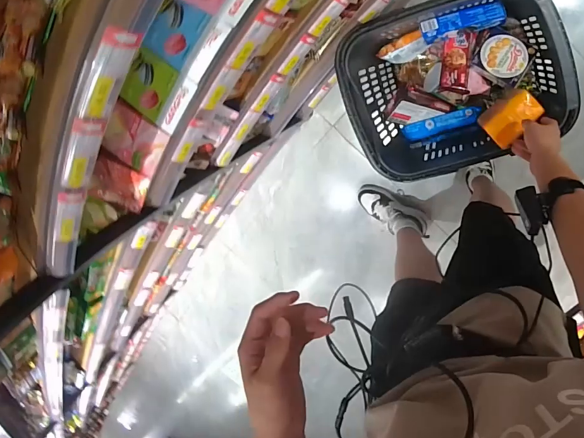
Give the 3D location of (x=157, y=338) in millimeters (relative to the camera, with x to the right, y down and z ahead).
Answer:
(-949, 794, 2432)

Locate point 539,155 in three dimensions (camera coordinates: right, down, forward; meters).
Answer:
(0.371, -0.093, 0.496)

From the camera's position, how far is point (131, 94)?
530mm

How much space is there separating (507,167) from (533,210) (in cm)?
86.2

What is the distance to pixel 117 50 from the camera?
0.289 metres

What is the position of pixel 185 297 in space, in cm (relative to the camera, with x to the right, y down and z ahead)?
(-59.9, 42.5, 206.0)

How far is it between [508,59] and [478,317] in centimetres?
62.0

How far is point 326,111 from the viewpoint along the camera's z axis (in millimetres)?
1361

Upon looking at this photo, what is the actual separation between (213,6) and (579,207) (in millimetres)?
533

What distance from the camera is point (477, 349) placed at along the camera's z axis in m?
0.437

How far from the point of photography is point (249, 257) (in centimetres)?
175.6

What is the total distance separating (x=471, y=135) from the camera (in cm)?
92.0

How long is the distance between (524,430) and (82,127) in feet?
1.486

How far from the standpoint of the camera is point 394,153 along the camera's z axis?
2.967 feet

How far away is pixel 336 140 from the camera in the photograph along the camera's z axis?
139.3 centimetres

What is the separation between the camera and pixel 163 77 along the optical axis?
20.05 inches
